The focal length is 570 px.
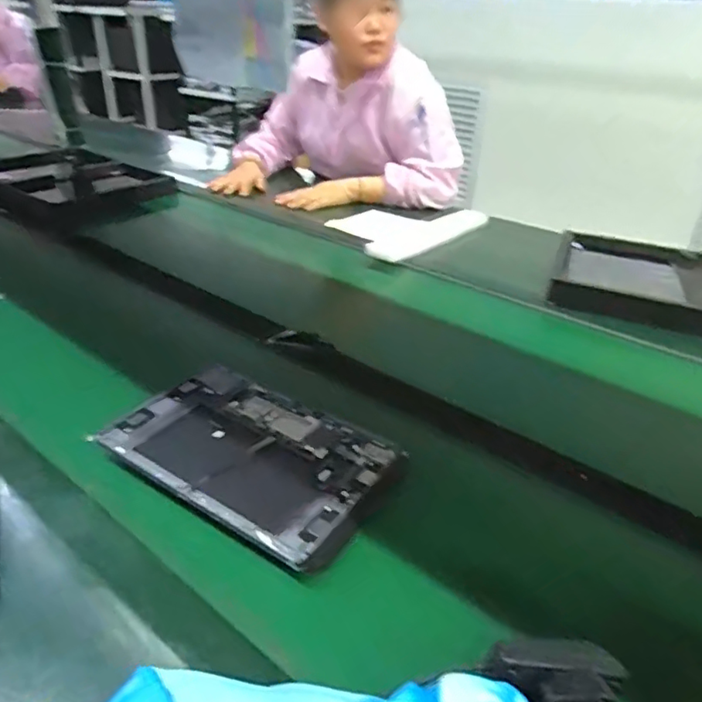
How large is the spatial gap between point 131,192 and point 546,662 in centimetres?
127.7

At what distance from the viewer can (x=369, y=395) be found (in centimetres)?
70.5

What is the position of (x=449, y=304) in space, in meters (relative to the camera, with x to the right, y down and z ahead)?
(0.171, -0.080, 0.993)

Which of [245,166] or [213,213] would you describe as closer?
[213,213]

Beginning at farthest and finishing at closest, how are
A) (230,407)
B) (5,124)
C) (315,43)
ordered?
1. (5,124)
2. (315,43)
3. (230,407)

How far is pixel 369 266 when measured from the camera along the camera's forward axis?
3.379 feet

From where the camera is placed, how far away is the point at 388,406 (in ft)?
2.271

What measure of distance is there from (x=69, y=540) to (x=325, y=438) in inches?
9.47

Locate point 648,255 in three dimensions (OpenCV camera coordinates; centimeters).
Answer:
(57.8, -18.6, 111.0)

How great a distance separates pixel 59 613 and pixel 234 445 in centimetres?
19.9

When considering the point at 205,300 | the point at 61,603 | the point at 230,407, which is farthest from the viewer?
the point at 205,300

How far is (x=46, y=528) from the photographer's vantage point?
0.483 m

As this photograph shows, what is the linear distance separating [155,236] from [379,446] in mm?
918

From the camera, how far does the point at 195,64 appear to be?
4.019 feet

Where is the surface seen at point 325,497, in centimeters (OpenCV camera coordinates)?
(-2.2, 12.9, 50.1)

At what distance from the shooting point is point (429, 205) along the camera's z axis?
4.410ft

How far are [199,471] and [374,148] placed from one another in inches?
41.76

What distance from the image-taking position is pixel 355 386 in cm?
71.6

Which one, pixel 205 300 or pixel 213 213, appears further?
pixel 213 213

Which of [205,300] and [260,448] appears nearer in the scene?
[260,448]

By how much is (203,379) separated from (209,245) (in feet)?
2.365

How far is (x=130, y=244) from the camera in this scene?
1.272 metres

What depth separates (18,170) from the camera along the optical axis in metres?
1.447
